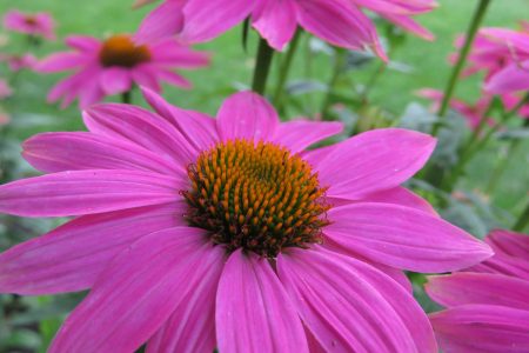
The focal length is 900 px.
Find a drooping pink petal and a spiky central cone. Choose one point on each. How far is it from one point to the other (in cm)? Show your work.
Drooping pink petal: pixel (403, 238), depth ≈ 22.1 cm
Spiky central cone: pixel (255, 198), depth ≈ 23.0 cm
Difference across the image ≈ 3.8 cm
Depth difference = 23.0 − 22.1 = 0.9 cm
Distance = √(difference across the image² + depth difference²) = √(3.8² + 0.9²) = 3.9 cm
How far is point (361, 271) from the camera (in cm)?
21.3
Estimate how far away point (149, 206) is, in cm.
22.1
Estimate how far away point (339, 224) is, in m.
0.229
